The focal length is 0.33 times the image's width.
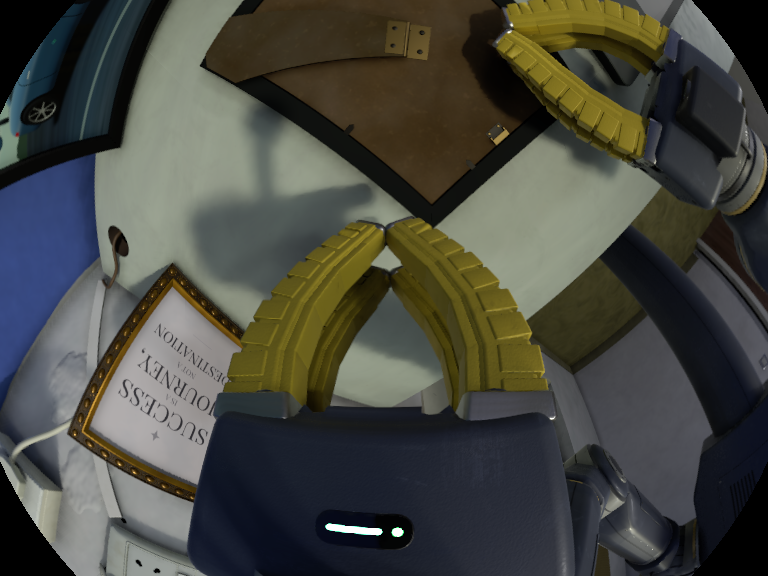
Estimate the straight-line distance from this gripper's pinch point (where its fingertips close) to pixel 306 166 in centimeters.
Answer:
11.1

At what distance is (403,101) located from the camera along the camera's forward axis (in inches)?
5.62

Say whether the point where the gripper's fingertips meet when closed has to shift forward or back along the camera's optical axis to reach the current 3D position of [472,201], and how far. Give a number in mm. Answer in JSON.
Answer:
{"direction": "forward", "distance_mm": 59}

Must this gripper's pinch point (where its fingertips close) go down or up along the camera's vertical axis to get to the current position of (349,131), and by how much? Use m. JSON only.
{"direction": "up", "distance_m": 0.092}

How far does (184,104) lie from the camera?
132 millimetres

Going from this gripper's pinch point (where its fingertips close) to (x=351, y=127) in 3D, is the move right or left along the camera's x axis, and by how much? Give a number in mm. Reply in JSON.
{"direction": "left", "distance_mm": 25}

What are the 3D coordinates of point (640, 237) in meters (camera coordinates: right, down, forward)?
(0.655, -0.129, 0.402)

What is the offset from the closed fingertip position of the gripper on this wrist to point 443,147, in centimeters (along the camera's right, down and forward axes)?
(4.1, -8.4, 1.9)

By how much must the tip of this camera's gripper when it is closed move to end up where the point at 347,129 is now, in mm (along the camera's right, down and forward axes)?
(-28, -93, 9)

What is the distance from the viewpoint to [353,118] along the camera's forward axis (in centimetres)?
15.1

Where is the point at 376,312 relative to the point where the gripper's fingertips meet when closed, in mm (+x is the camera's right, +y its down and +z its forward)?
(-11, 47, 144)

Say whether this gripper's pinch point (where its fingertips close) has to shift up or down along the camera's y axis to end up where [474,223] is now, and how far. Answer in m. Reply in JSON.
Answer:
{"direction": "up", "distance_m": 0.040}

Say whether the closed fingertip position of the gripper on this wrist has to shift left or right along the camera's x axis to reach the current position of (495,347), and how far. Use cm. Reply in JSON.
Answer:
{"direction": "right", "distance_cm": 3.0}

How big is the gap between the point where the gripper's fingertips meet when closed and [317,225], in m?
0.104

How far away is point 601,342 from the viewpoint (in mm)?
1644

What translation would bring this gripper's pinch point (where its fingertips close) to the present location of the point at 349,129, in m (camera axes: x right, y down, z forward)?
(-0.027, -0.093, 0.009)

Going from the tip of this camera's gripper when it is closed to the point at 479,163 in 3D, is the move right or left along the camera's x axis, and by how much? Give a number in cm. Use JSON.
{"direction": "right", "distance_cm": 7.1}
